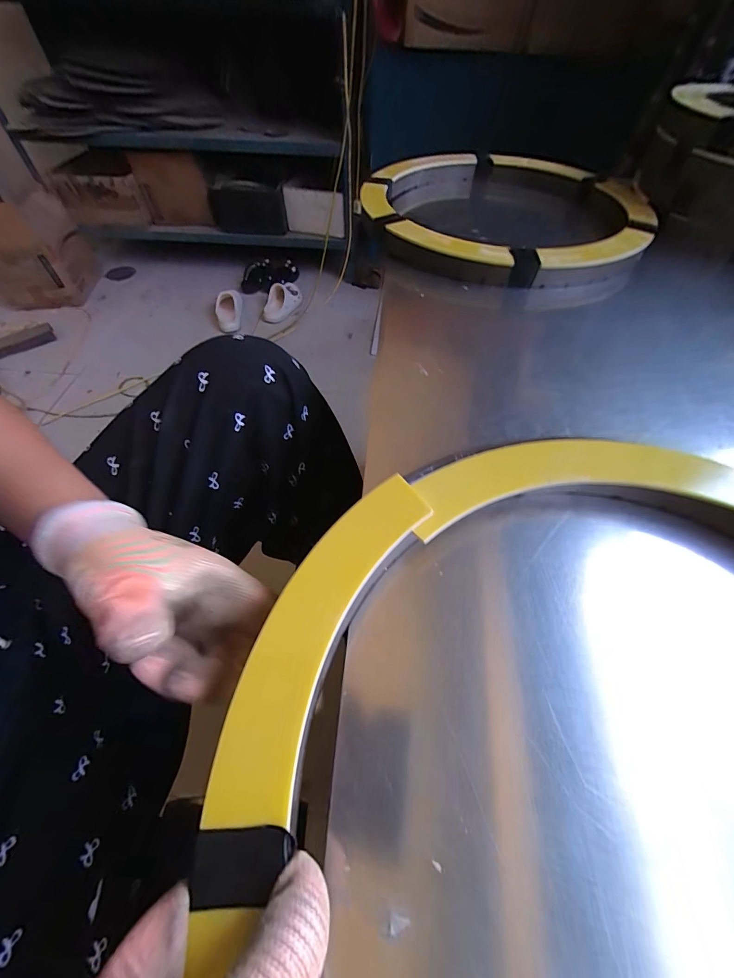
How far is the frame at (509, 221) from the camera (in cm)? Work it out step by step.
Edge pixels: (359, 194), (656, 232)
Actual size ≈ 37.8 cm
Size in pixels = sqrt((656 - 359)^2 + (232 - 194)^2) = 299 px
Focal length ≈ 360 px
Distance = focal length * actual size / size in pixels = 360 * 37.8 / 299 = 45.5 cm
